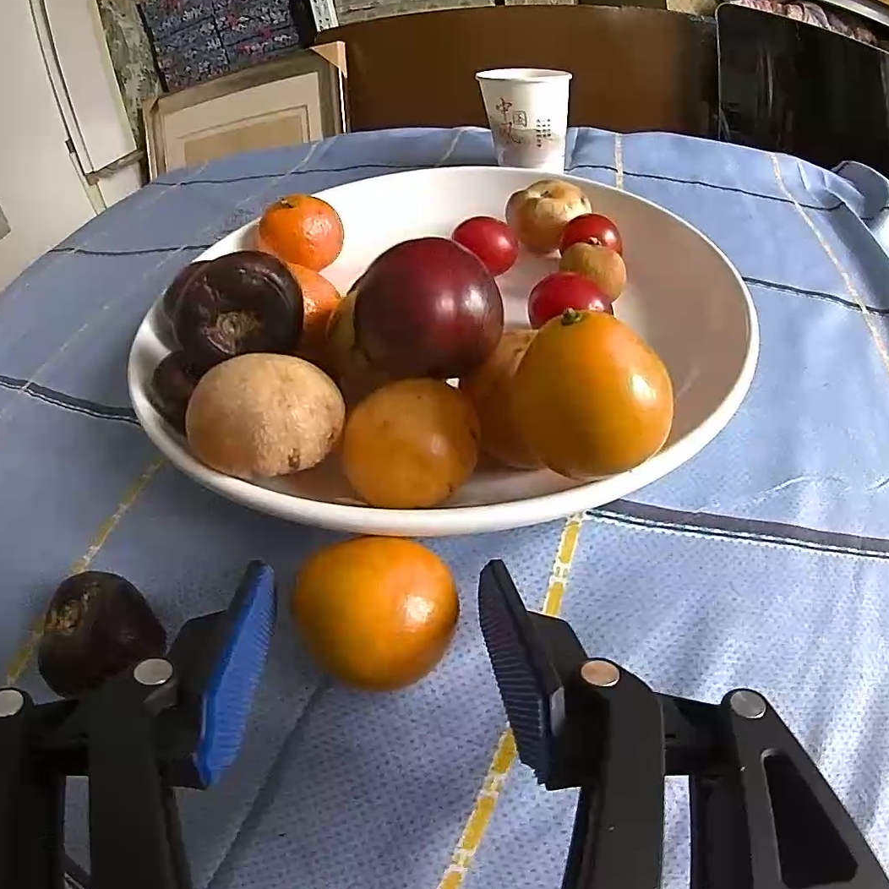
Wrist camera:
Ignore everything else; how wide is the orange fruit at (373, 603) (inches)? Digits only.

1.5

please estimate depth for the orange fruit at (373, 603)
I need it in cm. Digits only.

10.6

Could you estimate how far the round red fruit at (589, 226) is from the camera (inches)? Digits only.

8.3

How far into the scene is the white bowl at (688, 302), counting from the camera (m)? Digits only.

0.185

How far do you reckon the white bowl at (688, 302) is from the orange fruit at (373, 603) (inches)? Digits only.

7.0

